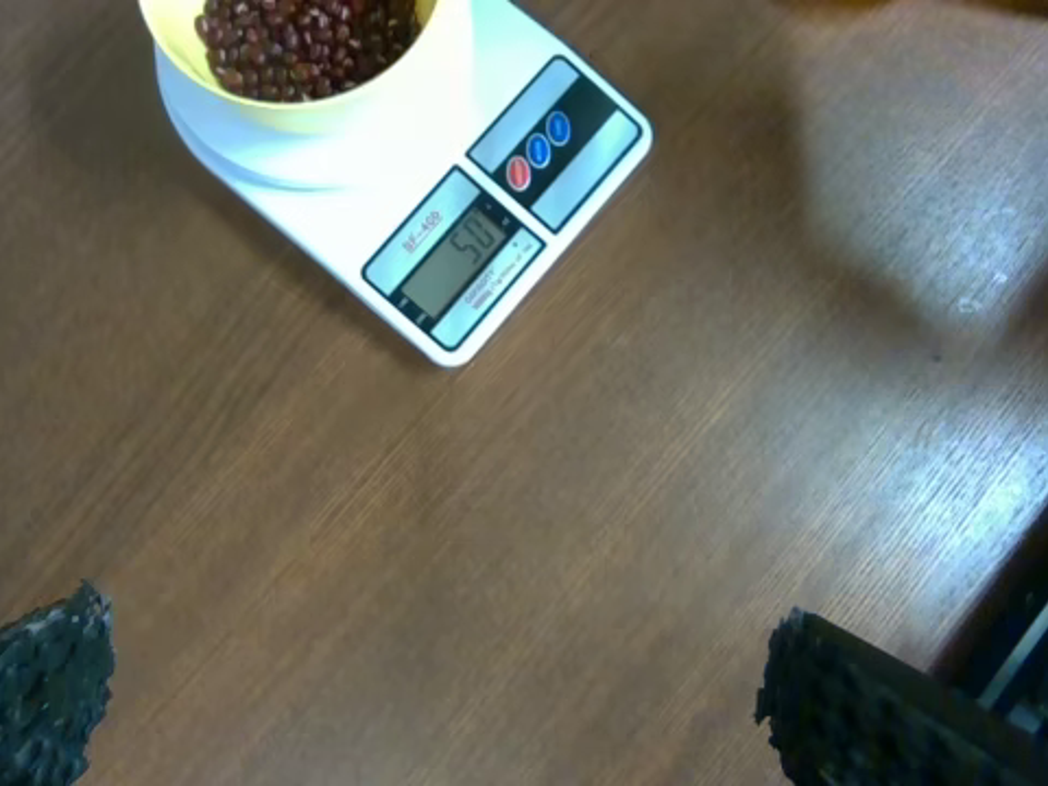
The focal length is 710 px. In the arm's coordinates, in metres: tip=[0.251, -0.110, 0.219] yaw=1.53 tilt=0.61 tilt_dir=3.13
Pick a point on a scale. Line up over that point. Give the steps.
Scale: at (442, 204)
Going straight down, the gripper lands at: (456, 544)
Offset right in the picture ≈ -0.008 m
Offset up in the picture ≈ 0.152 m
Picture right, in the arm's axes = (cos(yaw), sin(yaw)) = (cos(1.53), sin(1.53)) = (0.041, 0.999)
Picture up, in the arm's axes = (-sin(yaw), cos(yaw)) = (-0.999, 0.041)
Move = offset right * picture right + offset up * picture up = -0.008 * (0.041, 0.999) + 0.152 * (-0.999, 0.041) = (-0.152, -0.002) m
New position = tip + move = (0.251, -0.110) + (-0.152, -0.002) = (0.099, -0.112) m
Length of the move = sqrt((-0.152)^2 + (-0.002)^2) = 0.152 m
Already lined up (within 0.02 m)? 0.152 >= 0.02, so no
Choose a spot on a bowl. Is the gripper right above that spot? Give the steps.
Bowl: at (341, 112)
Going straight down, the gripper lands at: (456, 544)
Offset right in the picture ≈ -0.047 m
Offset up in the picture ≈ 0.169 m
Picture right, in the arm's axes = (cos(yaw), sin(yaw)) = (cos(1.53), sin(1.53)) = (0.041, 0.999)
Picture up, in the arm's axes = (-sin(yaw), cos(yaw)) = (-0.999, 0.041)
Move = offset right * picture right + offset up * picture up = -0.047 * (0.041, 0.999) + 0.169 * (-0.999, 0.041) = (-0.171, -0.040) m
New position = tip + move = (0.251, -0.110) + (-0.171, -0.040) = (0.080, -0.150) m
Length of the move = sqrt((-0.171)^2 + (-0.040)^2) = 0.176 m
Lined up (within 0.02 m)? 0.176 >= 0.02, so no
